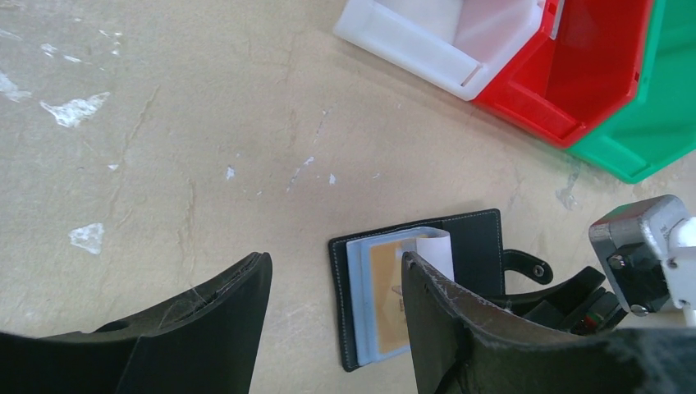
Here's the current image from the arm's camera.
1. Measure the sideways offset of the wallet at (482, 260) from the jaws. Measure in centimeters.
From here, 12.1 centimeters right.
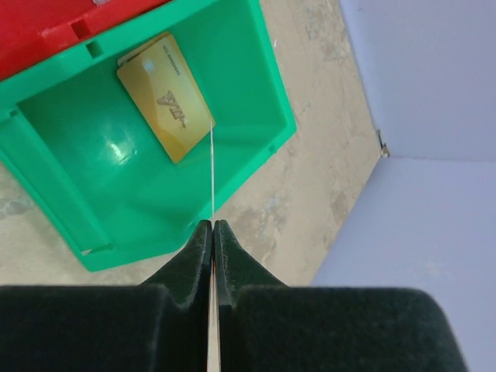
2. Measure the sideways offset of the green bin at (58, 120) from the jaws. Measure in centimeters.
From here, 10.2 centimeters left.
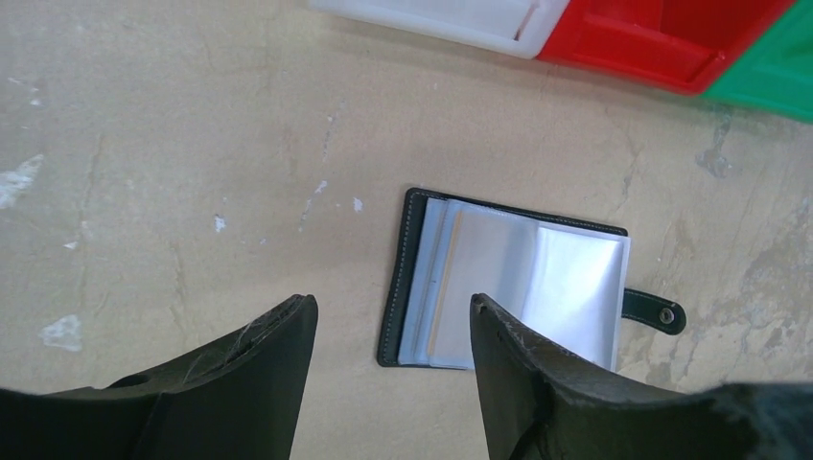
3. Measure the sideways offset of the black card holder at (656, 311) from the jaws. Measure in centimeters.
From here, 17.3 centimeters right.
